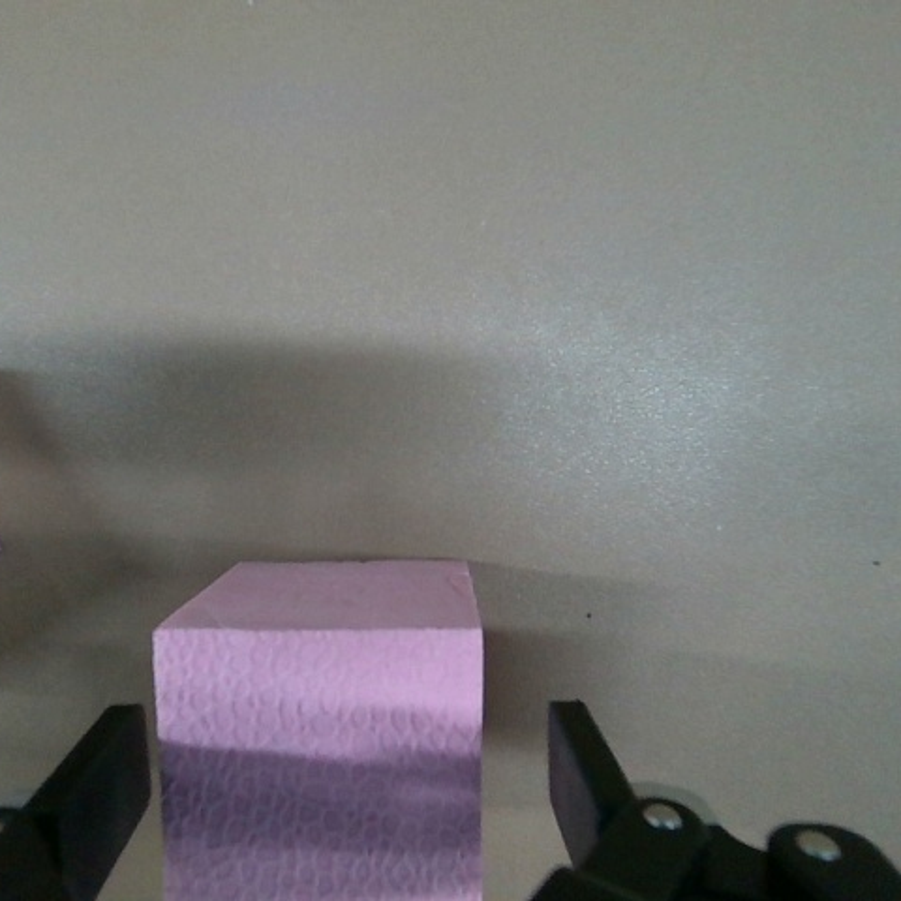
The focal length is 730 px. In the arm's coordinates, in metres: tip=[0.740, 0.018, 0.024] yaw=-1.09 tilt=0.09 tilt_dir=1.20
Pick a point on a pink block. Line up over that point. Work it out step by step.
Pink block: at (320, 686)
Spot straight below the gripper: (348, 718)
Offset right in the picture ≈ -0.001 m
Offset up in the picture ≈ 0.018 m
Picture right, in the arm's axes = (cos(yaw), sin(yaw)) = (cos(-1.09), sin(-1.09)) = (0.462, -0.887)
Picture up, in the arm's axes = (-sin(yaw), cos(yaw)) = (0.887, 0.462)
Move = offset right · picture right + offset up · picture up = -0.001 · (0.462, -0.887) + 0.018 · (0.887, 0.462) = (0.016, 0.009) m
New position = tip + move = (0.740, 0.018) + (0.016, 0.009) = (0.756, 0.027) m
Length of the move = √(0.016² + 0.009²) = 0.018 m
Lined up before the move (within 0.02 m)? 0.018 < 0.02, so yes
